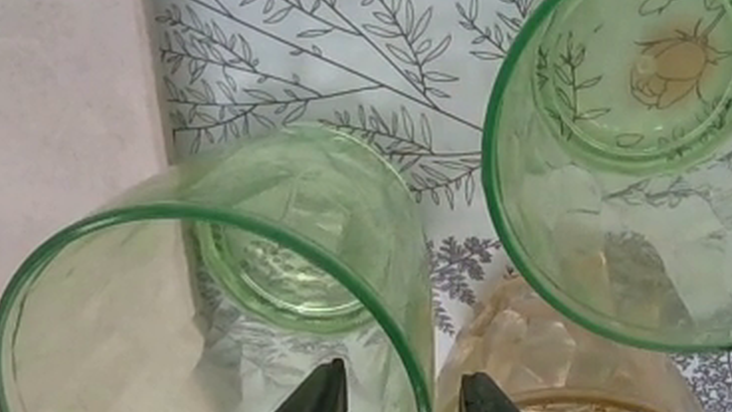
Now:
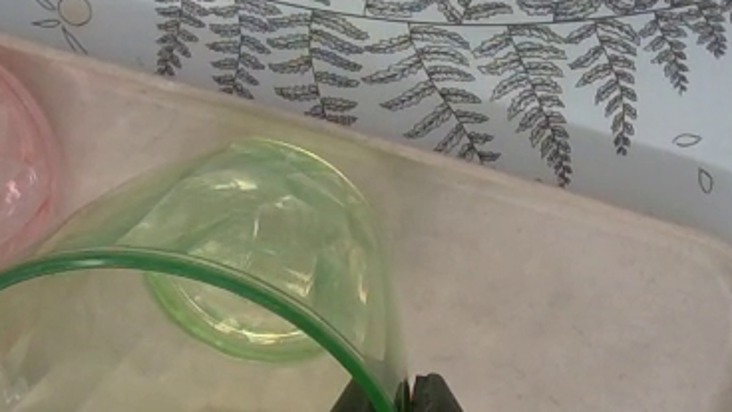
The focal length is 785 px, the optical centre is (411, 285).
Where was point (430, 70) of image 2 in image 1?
out of view
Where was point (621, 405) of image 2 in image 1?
out of view
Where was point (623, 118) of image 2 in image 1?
out of view
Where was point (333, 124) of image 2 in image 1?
out of view
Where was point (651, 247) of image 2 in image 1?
out of view
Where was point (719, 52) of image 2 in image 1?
out of view
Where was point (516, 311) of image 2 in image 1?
out of view
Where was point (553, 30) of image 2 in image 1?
out of view
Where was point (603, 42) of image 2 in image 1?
out of view
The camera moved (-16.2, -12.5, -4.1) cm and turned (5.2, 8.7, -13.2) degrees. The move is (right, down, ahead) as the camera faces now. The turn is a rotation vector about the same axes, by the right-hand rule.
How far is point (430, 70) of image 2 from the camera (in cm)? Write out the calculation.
Match in image 1: out of view, so can't triangulate
Estimated depth ~ 20.0 cm
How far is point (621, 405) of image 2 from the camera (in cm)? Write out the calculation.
Match in image 1: out of view, so can't triangulate
Estimated depth ~ 22.6 cm
